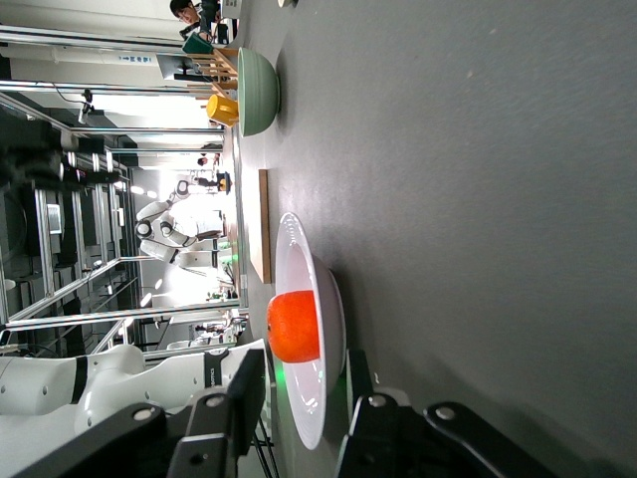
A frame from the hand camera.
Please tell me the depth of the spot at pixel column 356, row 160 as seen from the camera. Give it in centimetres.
28.6 centimetres
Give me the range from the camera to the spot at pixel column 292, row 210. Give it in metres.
0.537 metres
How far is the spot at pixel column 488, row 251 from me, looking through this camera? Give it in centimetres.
15.1 centimetres
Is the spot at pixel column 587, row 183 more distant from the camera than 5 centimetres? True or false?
true
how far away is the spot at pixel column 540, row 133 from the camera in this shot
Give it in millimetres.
124 millimetres
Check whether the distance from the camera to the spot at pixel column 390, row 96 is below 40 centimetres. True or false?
true
